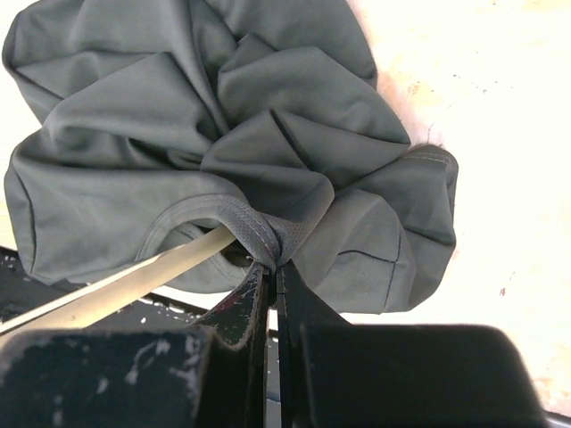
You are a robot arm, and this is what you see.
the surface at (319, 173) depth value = 22.2 cm.
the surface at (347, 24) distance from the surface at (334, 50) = 1.6 cm.
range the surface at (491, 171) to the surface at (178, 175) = 20.3 cm.
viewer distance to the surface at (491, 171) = 23.3 cm.
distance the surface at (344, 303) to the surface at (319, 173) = 8.4 cm.
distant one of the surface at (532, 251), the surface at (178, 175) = The surface at (532, 251).
